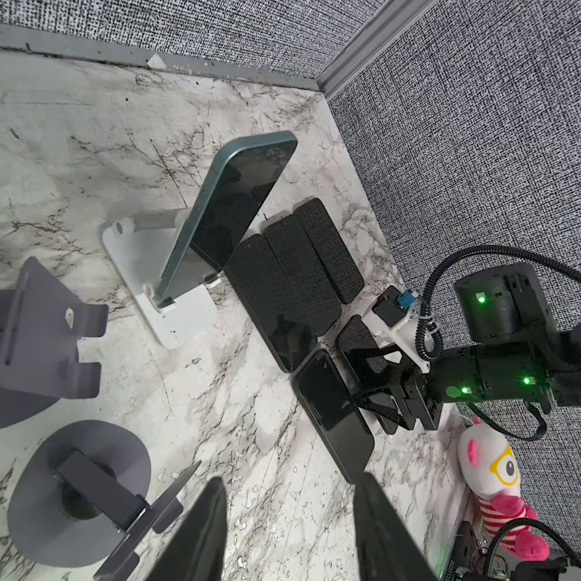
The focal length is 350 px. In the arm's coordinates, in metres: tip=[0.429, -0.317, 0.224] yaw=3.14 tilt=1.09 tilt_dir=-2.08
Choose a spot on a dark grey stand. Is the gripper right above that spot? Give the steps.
Dark grey stand: at (4, 349)
Going straight down, the gripper lands at: (88, 480)
Gap right in the picture: about -0.063 m
Gap up in the picture: about 0.050 m
Picture right, in the arm's axes = (cos(yaw), sin(yaw)) = (cos(3.14), sin(3.14)) = (-1.000, 0.002)
Picture up, in the arm's axes = (-sin(yaw), cos(yaw)) = (-0.002, -1.000)
Move = gap right * picture right + gap up * picture up = -0.063 * (-1.000, 0.002) + 0.050 * (-0.002, -1.000) = (0.063, -0.050) m
New position = tip + move = (0.429, -0.317) + (0.063, -0.050) = (0.492, -0.367) m
Length of the move = sqrt(0.063^2 + (-0.050)^2) = 0.080 m
Lined up (within 0.02 m)? 0.080 >= 0.02, so no
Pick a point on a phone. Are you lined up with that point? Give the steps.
Phone: at (252, 158)
Going straight down, the gripper lands at: (88, 480)
Gap right in the picture: about 0.016 m
Gap up in the picture: about 0.156 m
Picture right, in the arm's axes = (cos(yaw), sin(yaw)) = (cos(3.14), sin(3.14)) = (-1.000, 0.002)
Picture up, in the arm's axes = (-sin(yaw), cos(yaw)) = (-0.002, -1.000)
Move = gap right * picture right + gap up * picture up = 0.016 * (-1.000, 0.002) + 0.156 * (-0.002, -1.000) = (-0.016, -0.156) m
New position = tip + move = (0.429, -0.317) + (-0.016, -0.156) = (0.413, -0.473) m
Length of the move = sqrt((-0.016)^2 + (-0.156)^2) = 0.157 m
Lined up (within 0.02 m)? 0.157 >= 0.02, so no
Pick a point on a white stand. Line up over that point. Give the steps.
White stand: at (138, 238)
Going straight down, the gripper lands at: (88, 480)
Gap right in the picture: about 0.007 m
Gap up in the picture: about 0.175 m
Picture right, in the arm's axes = (cos(yaw), sin(yaw)) = (cos(3.14), sin(3.14)) = (-1.000, 0.002)
Picture up, in the arm's axes = (-sin(yaw), cos(yaw)) = (-0.002, -1.000)
Move = gap right * picture right + gap up * picture up = 0.007 * (-1.000, 0.002) + 0.175 * (-0.002, -1.000) = (-0.007, -0.175) m
New position = tip + move = (0.429, -0.317) + (-0.007, -0.175) = (0.422, -0.492) m
Length of the move = sqrt((-0.007)^2 + (-0.175)^2) = 0.175 m
Already lined up (within 0.02 m)? 0.175 >= 0.02, so no
